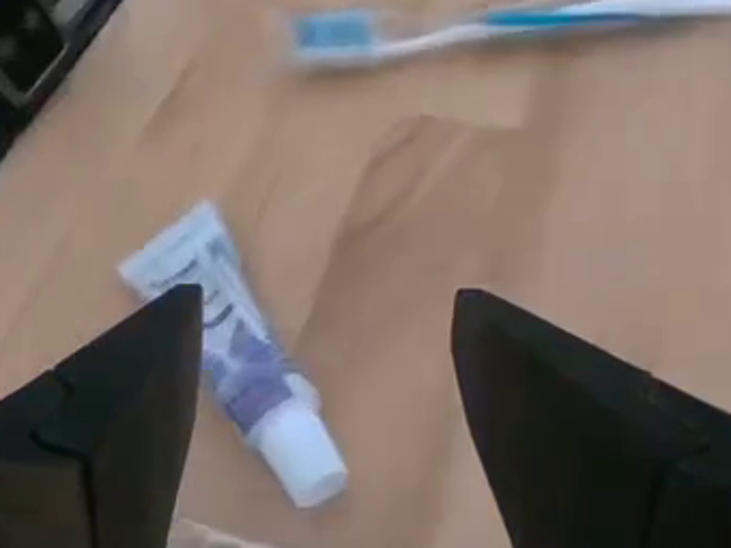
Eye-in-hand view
How much lateral travel brings the tool tip in line with the toothpaste tube seen at x=265, y=392 (m)?
Left 0.013 meters
What is the depth gap between the gripper fingertips and the toothbrush seen at x=340, y=39, along the approach direction only (m)?
0.169 meters
Tell me the distance between the camera and the toothpaste tube seen at x=265, y=392. (in m)
0.174 meters
